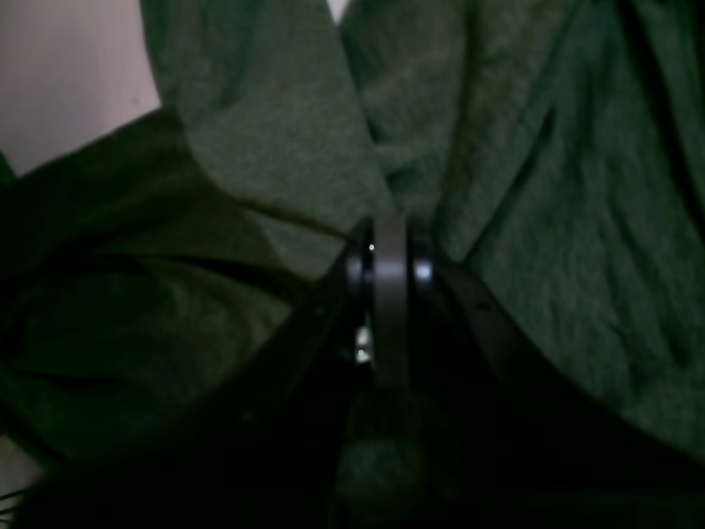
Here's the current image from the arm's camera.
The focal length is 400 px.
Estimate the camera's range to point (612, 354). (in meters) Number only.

0.106

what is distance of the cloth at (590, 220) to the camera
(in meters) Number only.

0.114

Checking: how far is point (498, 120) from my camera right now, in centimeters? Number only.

12.2

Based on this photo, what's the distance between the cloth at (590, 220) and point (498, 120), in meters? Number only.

0.042

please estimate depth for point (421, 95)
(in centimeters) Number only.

14.0

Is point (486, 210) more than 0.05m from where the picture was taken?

Yes

